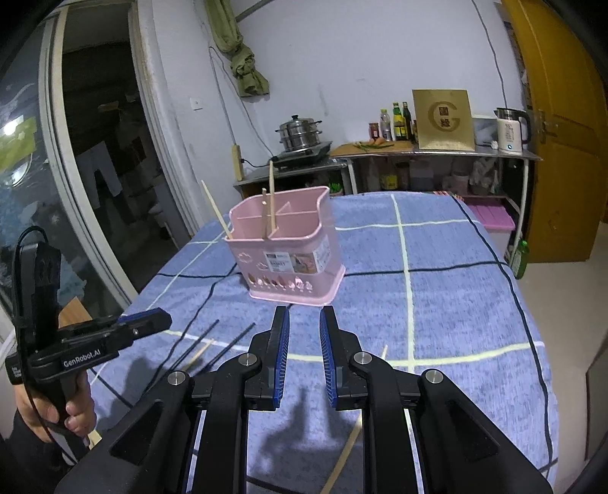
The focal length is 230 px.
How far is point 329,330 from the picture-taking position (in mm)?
98

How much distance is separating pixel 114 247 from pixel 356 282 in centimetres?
343.1

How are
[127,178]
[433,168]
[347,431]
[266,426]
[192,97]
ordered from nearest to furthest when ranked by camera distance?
[347,431] → [266,426] → [192,97] → [433,168] → [127,178]

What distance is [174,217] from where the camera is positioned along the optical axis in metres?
1.846

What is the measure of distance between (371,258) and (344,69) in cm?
149.4

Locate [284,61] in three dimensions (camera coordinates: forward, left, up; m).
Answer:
(1.267, 0.135, 1.413)

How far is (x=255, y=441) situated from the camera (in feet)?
0.580

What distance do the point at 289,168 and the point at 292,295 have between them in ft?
3.618

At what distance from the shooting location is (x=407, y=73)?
104.3cm

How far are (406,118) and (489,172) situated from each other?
632 millimetres

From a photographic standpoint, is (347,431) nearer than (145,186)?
Yes

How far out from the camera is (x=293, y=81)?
1353 mm

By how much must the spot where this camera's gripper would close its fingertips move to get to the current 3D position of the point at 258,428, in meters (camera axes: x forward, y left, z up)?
(0.062, 0.047, -0.143)

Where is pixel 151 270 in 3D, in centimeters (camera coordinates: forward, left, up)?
(227.8, 172.8, -17.9)

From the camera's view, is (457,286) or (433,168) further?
(433,168)

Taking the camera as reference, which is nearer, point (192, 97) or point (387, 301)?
point (387, 301)

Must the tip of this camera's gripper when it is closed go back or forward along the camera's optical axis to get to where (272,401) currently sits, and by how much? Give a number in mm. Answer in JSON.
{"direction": "back", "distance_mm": 66}

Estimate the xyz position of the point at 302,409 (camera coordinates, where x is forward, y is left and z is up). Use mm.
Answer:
(202, 0, -158)

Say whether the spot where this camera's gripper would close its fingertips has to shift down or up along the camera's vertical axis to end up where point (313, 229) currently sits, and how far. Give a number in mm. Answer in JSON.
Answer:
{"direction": "up", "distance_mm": 71}

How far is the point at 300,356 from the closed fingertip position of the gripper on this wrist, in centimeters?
15.6

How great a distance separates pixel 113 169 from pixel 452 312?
3049 mm

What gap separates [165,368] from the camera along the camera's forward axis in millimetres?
278

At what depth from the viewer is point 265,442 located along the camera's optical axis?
17.5 centimetres

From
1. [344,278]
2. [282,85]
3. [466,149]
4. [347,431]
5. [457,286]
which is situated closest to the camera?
[347,431]

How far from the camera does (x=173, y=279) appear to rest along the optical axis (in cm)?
50.2

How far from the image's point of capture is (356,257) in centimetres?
40.2

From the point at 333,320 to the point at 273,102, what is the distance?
1.846 meters
